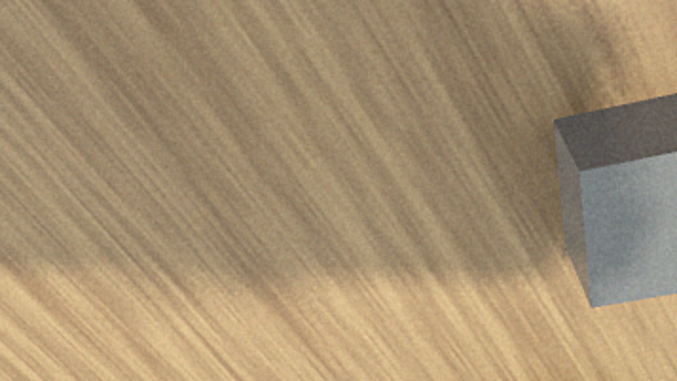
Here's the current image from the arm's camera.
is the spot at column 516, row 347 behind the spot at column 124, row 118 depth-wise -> yes
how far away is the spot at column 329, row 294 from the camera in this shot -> roughly 20.0cm
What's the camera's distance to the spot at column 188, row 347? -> roughly 20.7cm
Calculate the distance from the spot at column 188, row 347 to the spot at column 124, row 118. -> roughly 6.3cm
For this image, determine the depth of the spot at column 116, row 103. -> roughly 17.3cm
